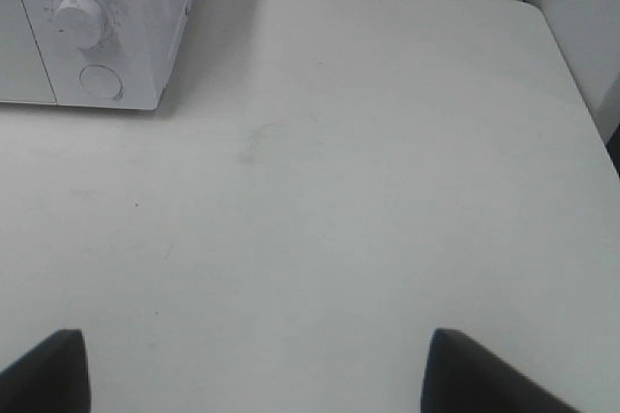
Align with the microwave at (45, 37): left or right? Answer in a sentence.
To line up with the microwave at (45, 37), the gripper must shift left.
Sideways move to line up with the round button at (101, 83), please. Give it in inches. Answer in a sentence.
Measured sideways from the fingers, the position of the round button at (101, 83) is 4.9 in left.
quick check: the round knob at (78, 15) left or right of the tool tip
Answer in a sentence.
Compared with the jaws, the round knob at (78, 15) is off to the left.
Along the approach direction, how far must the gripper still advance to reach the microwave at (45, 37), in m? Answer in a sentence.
Along the gripper's pointing direction, the microwave at (45, 37) lies ahead of the fingertips by 0.395 m.
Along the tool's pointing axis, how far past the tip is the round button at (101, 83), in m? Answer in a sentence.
The approach-axis offset between the TCP and the round button at (101, 83) is 0.413 m.
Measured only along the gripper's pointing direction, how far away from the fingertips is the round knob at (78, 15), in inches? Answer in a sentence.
Measured along the approach axis, the fingertips are short of the round knob at (78, 15) by 14.2 in.
